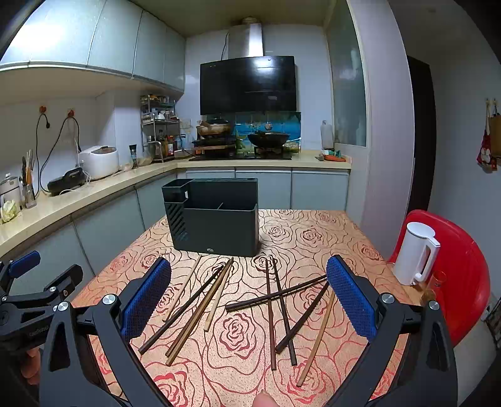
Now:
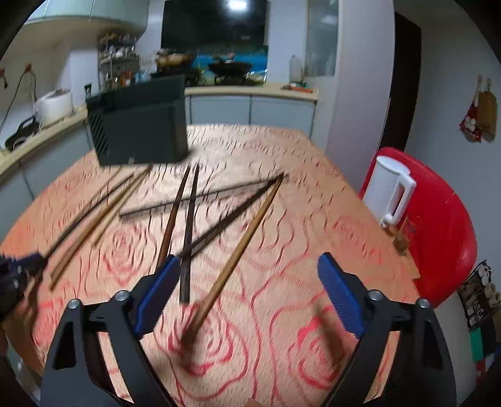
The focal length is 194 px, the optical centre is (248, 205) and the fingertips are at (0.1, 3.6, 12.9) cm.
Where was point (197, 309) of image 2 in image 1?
[303, 368]
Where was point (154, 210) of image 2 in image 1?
[253, 303]
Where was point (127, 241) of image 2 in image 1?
[238, 326]
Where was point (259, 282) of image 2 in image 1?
[336, 346]
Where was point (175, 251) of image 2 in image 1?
[280, 333]
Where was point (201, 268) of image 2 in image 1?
[299, 342]
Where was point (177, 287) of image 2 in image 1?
[287, 356]
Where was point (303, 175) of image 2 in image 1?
[354, 263]
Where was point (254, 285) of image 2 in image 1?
[334, 349]
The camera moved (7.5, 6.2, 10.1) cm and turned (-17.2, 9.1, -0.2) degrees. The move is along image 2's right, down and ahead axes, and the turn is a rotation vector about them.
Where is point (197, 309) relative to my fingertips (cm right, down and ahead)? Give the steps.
Same point in image 1: (303, 368)
Lens distortion: too large to triangulate
Depth by eye ≈ 13.2 cm
Right of the camera ≈ -4.0 cm
Down from the camera ≈ 8.2 cm
Offset = (right, down, depth) - fingertips = (-4.0, 8.2, 13.2) - (0.1, 3.6, 12.9) = (-4.1, 4.6, 0.3) cm
Is that point where the fingertips would close? no
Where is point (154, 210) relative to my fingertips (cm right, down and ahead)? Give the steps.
Same point in image 1: (253, 303)
Lens distortion: too large to triangulate
Depth by eye ≈ 22.5 cm
Right of the camera ≈ -12.1 cm
Down from the camera ≈ 0.6 cm
Offset = (right, down, depth) - fingertips = (-12.1, 0.6, 22.5) - (0.1, 3.6, 12.9) = (-12.2, -3.0, 9.6) cm
Is that point where the fingertips would close? no
